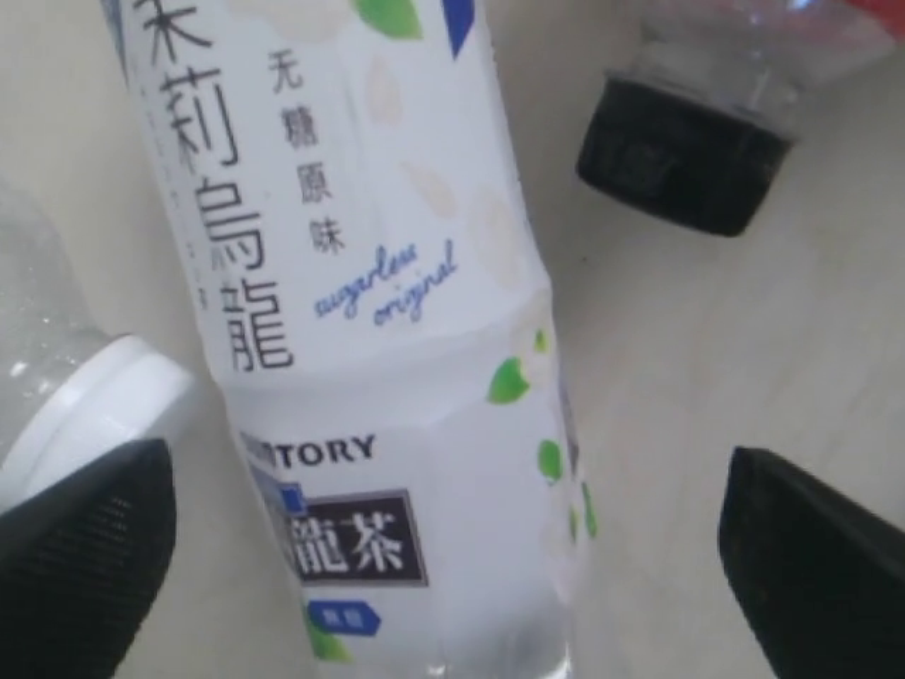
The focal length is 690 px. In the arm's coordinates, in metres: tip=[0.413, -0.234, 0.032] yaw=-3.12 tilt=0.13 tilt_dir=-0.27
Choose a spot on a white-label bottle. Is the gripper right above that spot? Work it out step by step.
White-label bottle: at (369, 283)
Where the gripper would land: (459, 494)
Offset right in the image ≈ -0.012 m
Offset up in the image ≈ 0.040 m
Image right, in the arm's axes = (cos(yaw), sin(yaw)) = (cos(-3.12), sin(-3.12)) = (-1.000, -0.022)
Image up, in the arm's axes = (-sin(yaw), cos(yaw)) = (0.022, -1.000)
Move = offset right × image right + offset up × image up = -0.012 × (-1.000, -0.022) + 0.040 × (0.022, -1.000) = (0.013, -0.040) m
Target = tip + move = (0.413, -0.234) + (0.013, -0.040) = (0.426, -0.274) m
Length of the move = √(0.013² + (-0.040)²) = 0.042 m
Lined up (within 0.02 m)? 0.042 ≥ 0.02, so no
